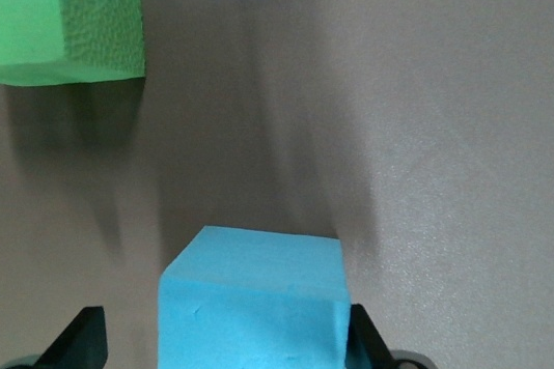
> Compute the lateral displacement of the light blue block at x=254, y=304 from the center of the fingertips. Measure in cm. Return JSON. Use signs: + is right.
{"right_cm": 1.2}
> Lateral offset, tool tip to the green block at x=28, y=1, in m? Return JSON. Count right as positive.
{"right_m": -0.056}
